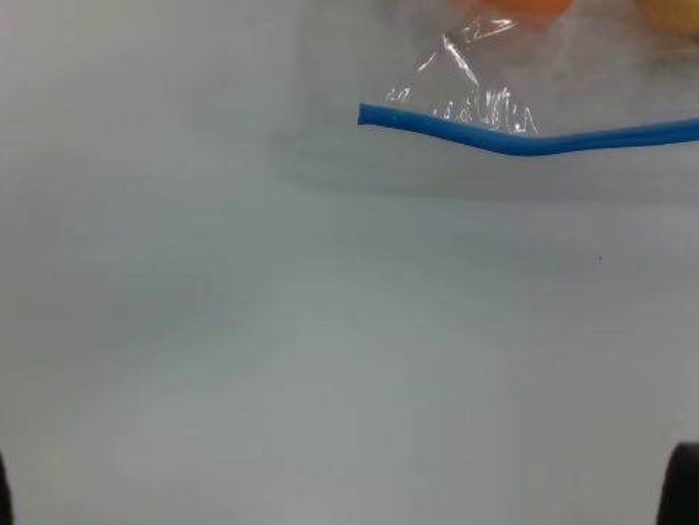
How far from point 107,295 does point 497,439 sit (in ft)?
0.676

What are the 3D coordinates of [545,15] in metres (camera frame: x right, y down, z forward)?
(0.110, -0.138, 0.511)

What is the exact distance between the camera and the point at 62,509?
381 mm

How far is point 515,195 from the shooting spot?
50.4 cm

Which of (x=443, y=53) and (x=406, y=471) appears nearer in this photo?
(x=406, y=471)

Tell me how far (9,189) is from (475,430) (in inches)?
11.01

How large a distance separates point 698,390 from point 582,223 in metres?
0.109

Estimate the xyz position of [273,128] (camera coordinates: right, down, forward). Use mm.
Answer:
(-44, -78, 520)

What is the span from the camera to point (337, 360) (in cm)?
43.6

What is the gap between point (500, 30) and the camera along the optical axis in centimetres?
51.8

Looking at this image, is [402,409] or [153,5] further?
[153,5]

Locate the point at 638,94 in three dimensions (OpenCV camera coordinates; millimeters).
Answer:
(166, -97, 528)

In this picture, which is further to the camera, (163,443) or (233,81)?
(233,81)

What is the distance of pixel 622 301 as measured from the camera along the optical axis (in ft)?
1.535

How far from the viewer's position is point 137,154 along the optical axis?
50.3cm

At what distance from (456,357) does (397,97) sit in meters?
0.171

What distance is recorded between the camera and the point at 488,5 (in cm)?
50.4

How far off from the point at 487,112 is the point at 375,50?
0.083m

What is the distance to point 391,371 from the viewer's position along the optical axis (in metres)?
0.435

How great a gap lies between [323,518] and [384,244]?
6.17 inches

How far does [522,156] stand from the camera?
0.512 metres
